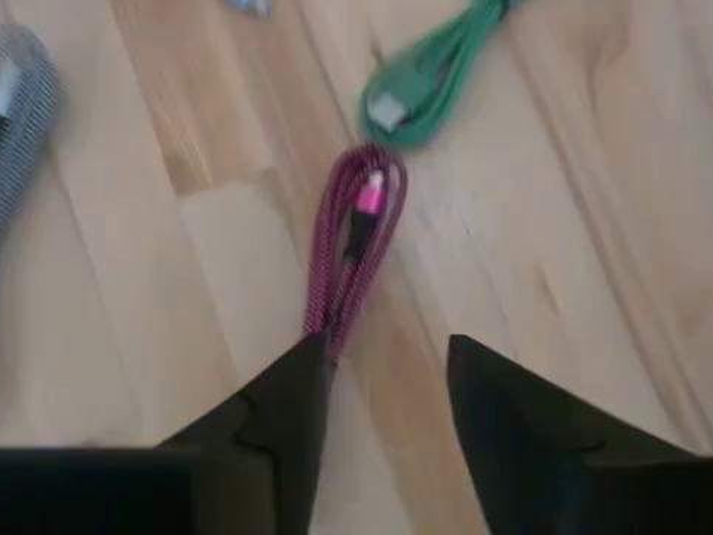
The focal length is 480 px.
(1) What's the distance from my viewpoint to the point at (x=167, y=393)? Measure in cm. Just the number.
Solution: 19.5
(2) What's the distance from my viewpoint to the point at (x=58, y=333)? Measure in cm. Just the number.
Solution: 19.7
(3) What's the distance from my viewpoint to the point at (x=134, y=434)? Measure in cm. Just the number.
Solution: 19.3
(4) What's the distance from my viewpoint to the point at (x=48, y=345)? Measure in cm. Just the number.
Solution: 19.6
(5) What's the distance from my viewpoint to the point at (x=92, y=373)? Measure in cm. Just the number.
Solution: 19.5
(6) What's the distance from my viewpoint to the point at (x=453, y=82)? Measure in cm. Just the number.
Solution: 20.3
